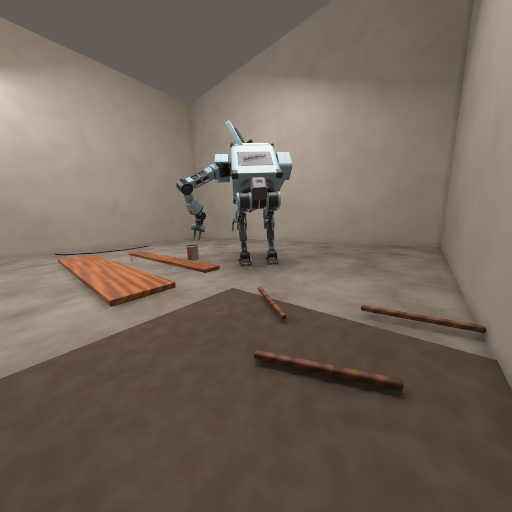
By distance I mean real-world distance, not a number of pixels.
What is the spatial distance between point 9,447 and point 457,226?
1848mm

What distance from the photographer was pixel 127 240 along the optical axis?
3.359 metres

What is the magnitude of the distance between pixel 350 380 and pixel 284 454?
0.200 m

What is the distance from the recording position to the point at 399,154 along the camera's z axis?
6.662ft

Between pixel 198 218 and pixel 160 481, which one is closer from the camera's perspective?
pixel 160 481

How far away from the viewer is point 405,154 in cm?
200.1

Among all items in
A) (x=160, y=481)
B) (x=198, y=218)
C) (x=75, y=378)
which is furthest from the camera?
(x=198, y=218)

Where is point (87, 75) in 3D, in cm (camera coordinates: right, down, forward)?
(-240.0, -257.1, 280.0)

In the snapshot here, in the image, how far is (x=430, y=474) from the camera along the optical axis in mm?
257

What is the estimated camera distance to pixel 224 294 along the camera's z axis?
3.003 feet

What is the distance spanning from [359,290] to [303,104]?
2.700 metres

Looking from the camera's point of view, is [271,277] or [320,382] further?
[271,277]

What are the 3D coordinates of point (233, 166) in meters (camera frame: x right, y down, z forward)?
(-0.153, -0.610, 1.341)

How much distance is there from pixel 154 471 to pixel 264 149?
1660 millimetres

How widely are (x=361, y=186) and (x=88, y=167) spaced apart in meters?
3.777

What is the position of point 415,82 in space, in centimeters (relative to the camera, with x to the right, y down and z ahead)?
(151.6, -164.9, 186.9)

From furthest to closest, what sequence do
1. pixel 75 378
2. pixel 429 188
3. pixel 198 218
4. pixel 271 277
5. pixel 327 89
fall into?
pixel 327 89, pixel 429 188, pixel 198 218, pixel 271 277, pixel 75 378

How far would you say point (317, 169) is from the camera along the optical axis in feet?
8.488

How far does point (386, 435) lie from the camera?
0.999ft

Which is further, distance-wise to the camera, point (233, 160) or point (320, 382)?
point (233, 160)

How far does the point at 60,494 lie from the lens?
0.253 meters

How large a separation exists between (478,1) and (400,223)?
5.182ft

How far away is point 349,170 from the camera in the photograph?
2.349 meters
